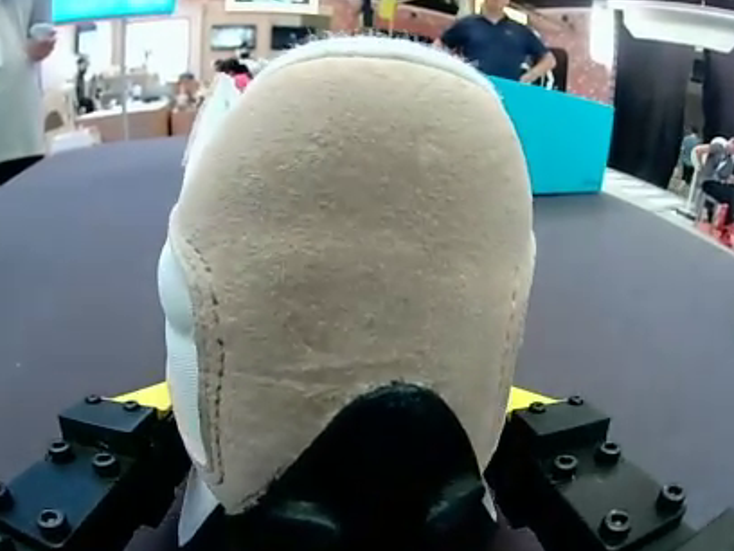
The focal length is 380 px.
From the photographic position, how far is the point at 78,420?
0.060 m

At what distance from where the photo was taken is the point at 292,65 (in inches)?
2.04

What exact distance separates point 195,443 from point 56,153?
91.0 centimetres

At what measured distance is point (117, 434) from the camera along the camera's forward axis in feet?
0.201

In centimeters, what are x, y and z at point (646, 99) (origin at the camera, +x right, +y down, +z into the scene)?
(461.9, -265.0, 439.8)

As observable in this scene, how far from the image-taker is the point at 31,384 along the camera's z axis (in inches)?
4.66

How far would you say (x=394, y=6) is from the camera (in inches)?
20.51

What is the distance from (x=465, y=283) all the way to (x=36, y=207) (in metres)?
0.471

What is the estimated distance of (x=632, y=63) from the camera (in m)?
4.372

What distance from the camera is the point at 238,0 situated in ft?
15.474

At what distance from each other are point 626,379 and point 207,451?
0.194m

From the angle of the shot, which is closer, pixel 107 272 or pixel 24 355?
pixel 24 355

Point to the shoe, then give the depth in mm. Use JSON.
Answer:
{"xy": [346, 251], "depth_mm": 54}

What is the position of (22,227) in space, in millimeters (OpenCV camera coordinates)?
(-344, -39, 261)

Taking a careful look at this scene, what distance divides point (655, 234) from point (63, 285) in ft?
1.922

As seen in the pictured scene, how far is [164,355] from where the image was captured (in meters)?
0.157

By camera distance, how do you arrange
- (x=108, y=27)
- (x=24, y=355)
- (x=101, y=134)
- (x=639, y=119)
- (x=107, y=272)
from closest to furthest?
(x=24, y=355), (x=107, y=272), (x=101, y=134), (x=108, y=27), (x=639, y=119)

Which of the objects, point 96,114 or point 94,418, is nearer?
point 94,418
